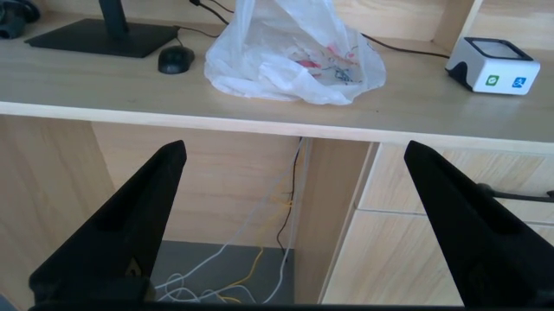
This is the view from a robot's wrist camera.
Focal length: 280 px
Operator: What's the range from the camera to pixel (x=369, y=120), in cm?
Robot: 38.9 centimetres
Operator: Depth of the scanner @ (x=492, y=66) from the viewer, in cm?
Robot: 47.4 centimetres
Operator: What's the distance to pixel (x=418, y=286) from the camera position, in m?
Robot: 0.600 metres
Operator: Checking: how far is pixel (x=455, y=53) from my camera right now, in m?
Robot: 0.542 metres
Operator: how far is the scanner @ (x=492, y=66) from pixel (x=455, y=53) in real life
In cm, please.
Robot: 8.5 centimetres
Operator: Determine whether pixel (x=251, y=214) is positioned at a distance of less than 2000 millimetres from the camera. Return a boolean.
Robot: true
